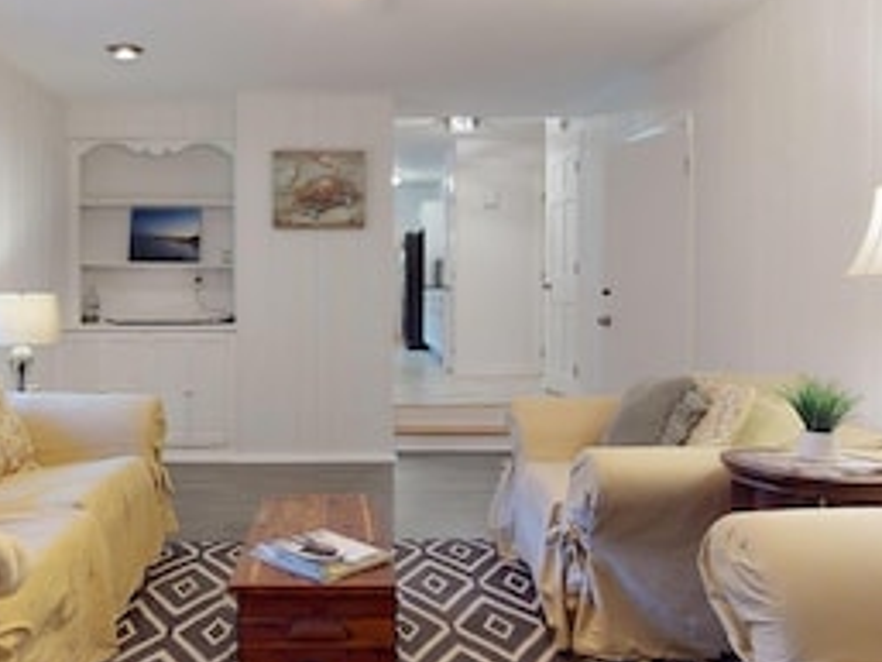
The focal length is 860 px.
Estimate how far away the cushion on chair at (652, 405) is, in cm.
317.0
